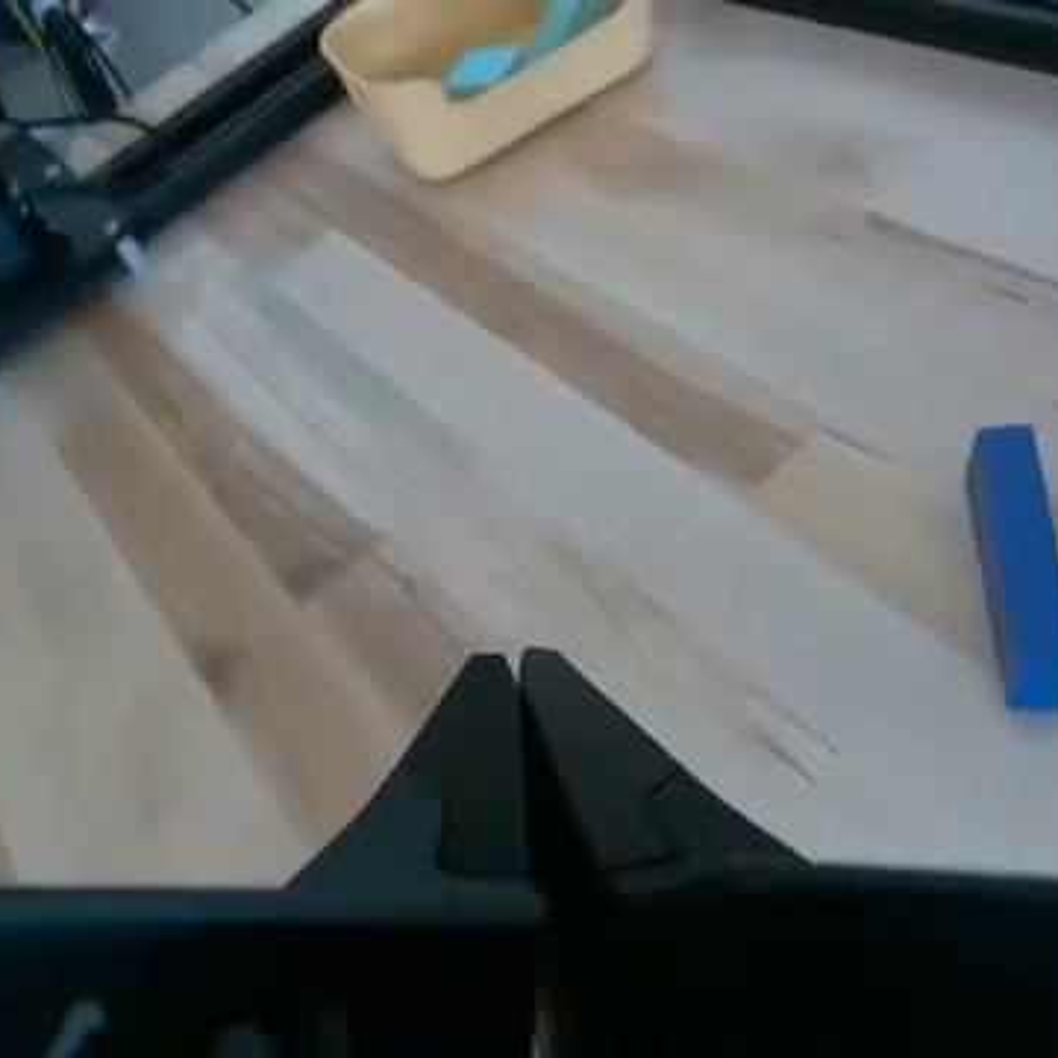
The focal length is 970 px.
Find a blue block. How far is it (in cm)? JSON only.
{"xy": [1024, 568], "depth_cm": 24.5}
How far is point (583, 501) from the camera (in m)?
0.33
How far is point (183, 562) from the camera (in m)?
0.38
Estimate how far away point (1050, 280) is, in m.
0.32
